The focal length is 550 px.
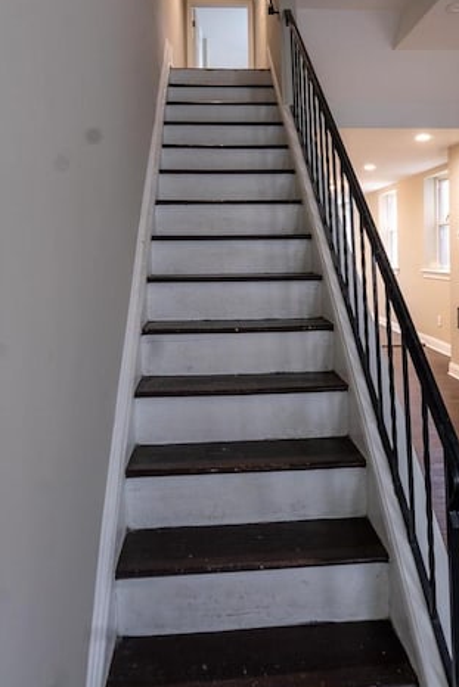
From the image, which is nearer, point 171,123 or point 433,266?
point 171,123

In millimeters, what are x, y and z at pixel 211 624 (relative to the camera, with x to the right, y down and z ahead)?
(-45, 770, 1744)

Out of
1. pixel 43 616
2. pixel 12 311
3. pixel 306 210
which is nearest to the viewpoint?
pixel 12 311

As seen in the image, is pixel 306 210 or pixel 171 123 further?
pixel 171 123

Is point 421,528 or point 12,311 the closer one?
point 12,311

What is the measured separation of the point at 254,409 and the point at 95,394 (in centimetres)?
68

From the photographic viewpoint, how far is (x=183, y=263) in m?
2.63

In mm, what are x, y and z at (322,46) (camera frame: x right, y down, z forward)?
(699, -2246, 3798)

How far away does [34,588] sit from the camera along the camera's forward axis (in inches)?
43.5

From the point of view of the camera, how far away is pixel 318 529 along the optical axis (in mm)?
1857

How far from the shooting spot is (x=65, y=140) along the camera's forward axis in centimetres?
126

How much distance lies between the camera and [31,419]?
3.53ft

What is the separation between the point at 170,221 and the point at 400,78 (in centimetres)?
256

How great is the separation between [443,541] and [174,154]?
2.42m

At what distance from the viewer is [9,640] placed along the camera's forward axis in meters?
0.99

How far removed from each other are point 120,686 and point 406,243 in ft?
23.5

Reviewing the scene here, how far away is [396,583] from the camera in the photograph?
65.7 inches

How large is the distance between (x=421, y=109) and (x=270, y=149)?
1.83 m

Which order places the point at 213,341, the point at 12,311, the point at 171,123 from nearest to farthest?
1. the point at 12,311
2. the point at 213,341
3. the point at 171,123

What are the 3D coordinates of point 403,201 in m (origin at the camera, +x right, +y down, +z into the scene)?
(2.56, -2.15, 7.78)

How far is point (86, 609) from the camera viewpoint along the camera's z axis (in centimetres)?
148

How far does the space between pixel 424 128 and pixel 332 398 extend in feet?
10.7

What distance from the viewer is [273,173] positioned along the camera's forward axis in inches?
119
